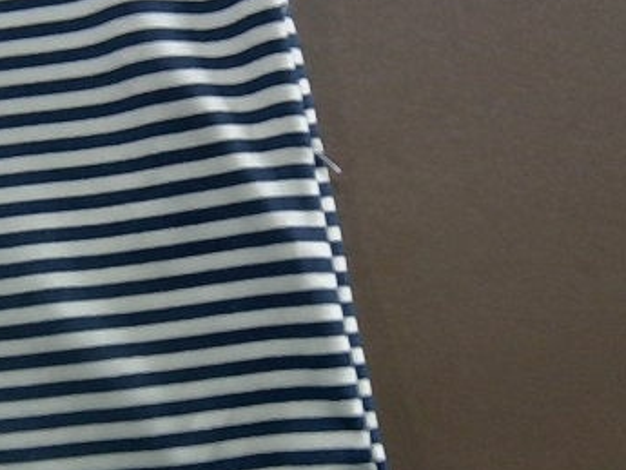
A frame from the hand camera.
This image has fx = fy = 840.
A straight line from the surface at (205, 176) to the surface at (6, 258) would be 44 mm long.
From the lens, the surface at (274, 396) is about 164 mm away.
The surface at (274, 396) and the surface at (242, 365) are 9 mm apart.
